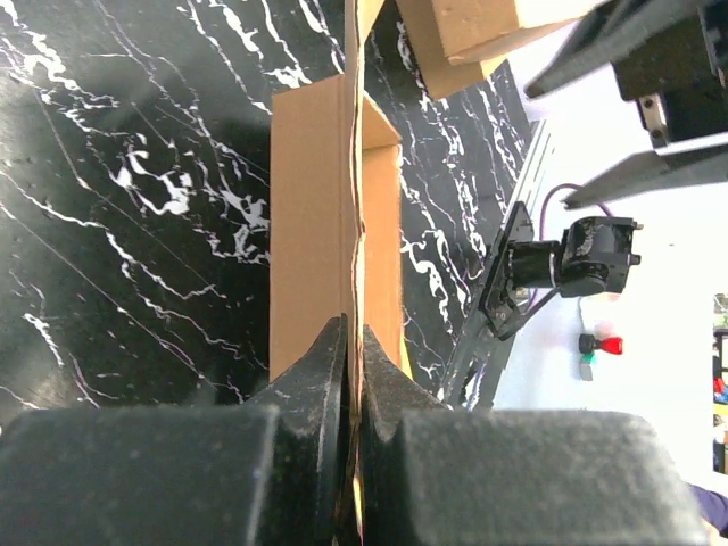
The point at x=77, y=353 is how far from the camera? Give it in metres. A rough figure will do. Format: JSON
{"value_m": 0.21}
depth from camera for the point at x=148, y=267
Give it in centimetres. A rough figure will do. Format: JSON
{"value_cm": 23}
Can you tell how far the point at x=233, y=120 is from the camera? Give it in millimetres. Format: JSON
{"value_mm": 275}
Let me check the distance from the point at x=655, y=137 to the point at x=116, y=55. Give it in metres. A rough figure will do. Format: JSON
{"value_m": 0.31}
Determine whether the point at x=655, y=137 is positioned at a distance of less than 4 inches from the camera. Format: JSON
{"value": false}
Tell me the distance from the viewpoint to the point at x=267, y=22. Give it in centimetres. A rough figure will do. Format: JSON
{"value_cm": 30}
